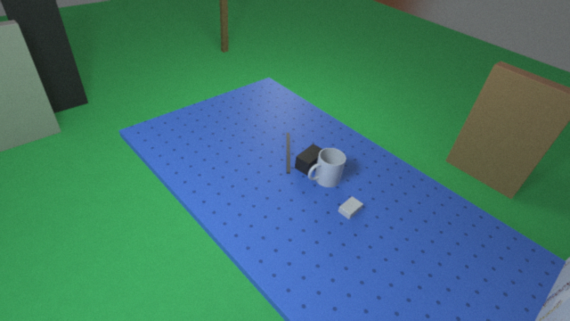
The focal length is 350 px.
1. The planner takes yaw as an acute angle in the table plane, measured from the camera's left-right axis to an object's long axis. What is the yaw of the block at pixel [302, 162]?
51°
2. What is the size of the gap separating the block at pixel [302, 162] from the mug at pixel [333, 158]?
1.3cm
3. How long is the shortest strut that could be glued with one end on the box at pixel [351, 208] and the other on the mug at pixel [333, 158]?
7.2cm
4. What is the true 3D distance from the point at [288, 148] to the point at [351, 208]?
32.7cm
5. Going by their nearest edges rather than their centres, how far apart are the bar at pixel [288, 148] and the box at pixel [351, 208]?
20.3cm
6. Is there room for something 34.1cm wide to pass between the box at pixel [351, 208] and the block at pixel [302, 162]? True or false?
false
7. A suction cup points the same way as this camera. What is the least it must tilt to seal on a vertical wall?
41°
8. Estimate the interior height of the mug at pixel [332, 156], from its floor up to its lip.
9.0cm
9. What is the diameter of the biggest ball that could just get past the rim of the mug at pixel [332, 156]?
7.7cm
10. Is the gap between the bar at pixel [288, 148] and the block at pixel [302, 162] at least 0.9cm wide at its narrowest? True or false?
true
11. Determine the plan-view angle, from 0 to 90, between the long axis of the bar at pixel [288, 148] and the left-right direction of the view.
90°
